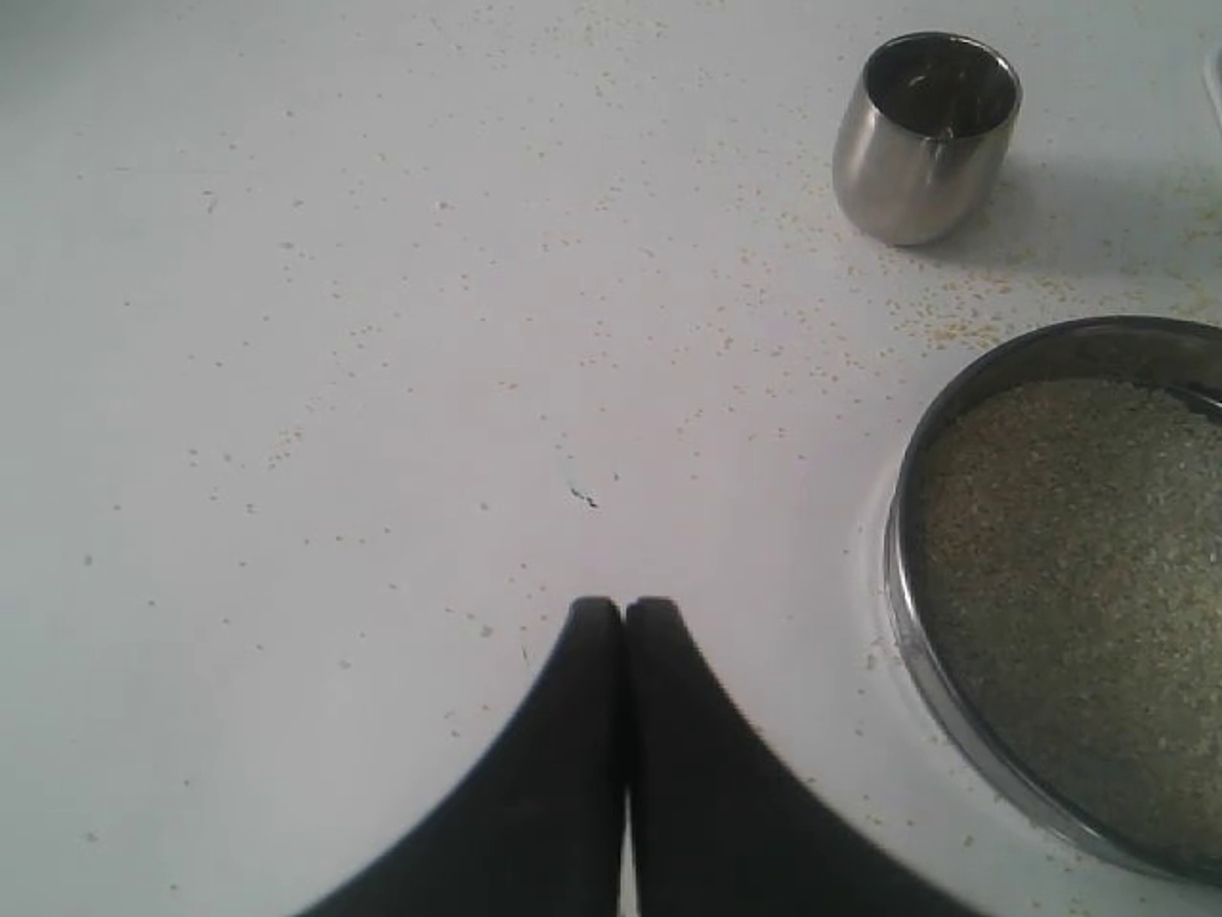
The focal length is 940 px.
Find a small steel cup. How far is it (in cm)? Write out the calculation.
Position in the image: (898, 148)
Edges: (846, 110), (999, 166)
Apparent size = sqrt((999 - 846)^2 + (166 - 110)^2) = 163 px
Physical size ≈ 6.9 cm
Distance from the camera = focal length * physical size / apparent size = 940 * 6.9 / 163 = 39.8 cm
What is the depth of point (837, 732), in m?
0.350
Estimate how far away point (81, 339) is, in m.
0.450
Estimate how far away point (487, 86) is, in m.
0.524
